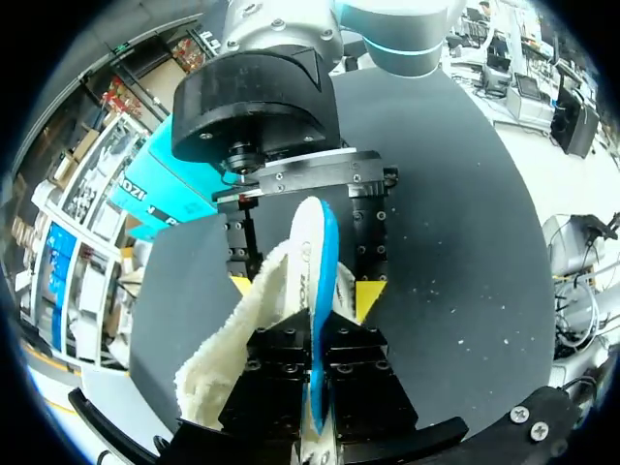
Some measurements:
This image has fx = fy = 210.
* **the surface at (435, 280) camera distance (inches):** 5
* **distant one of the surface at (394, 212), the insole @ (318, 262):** surface at (394, 212)
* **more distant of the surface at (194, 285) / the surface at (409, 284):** surface at (194, 285)
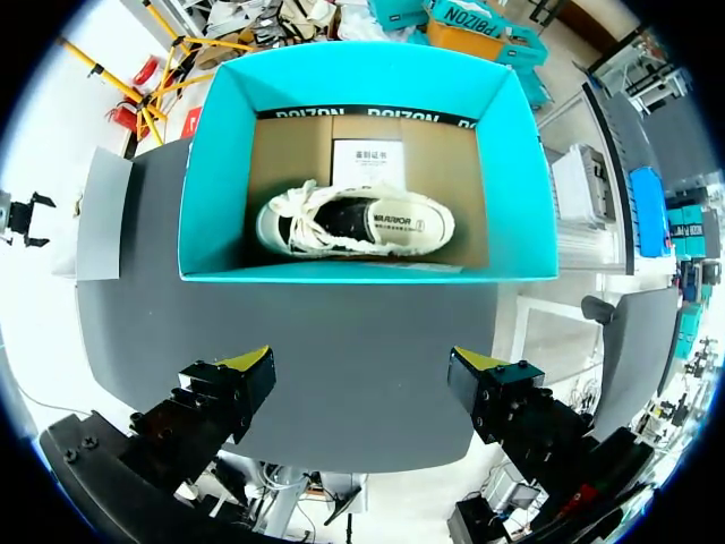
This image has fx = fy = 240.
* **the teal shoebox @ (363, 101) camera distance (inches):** 12
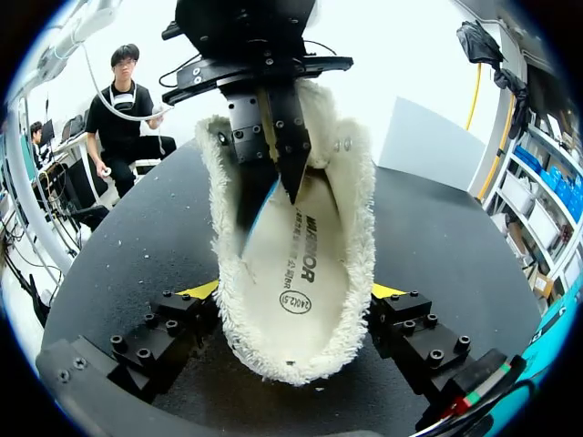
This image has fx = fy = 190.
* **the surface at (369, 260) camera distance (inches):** 3
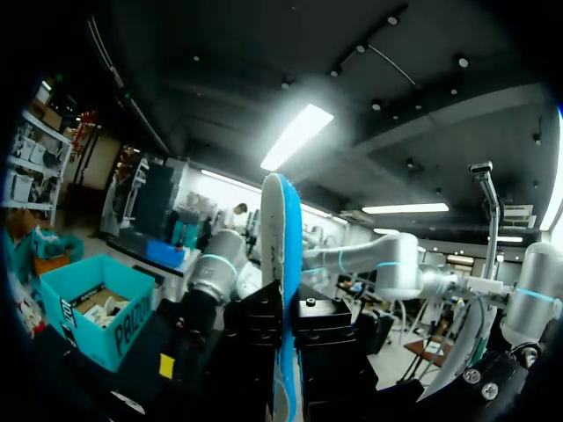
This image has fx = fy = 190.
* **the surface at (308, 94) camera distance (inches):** 78
